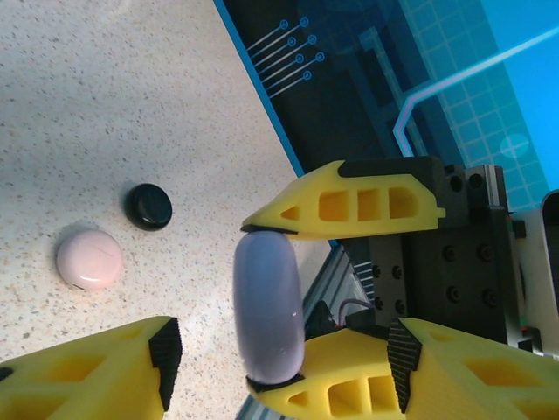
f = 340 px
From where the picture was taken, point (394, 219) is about 11.4 cm away.
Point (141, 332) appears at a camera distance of 8.1 cm.
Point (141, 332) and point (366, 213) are 7.9 cm apart.
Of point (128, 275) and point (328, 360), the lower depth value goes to point (328, 360).
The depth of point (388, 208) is 11.4 cm.
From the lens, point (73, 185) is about 29.2 cm away.
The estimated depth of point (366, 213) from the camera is 11.9 cm.
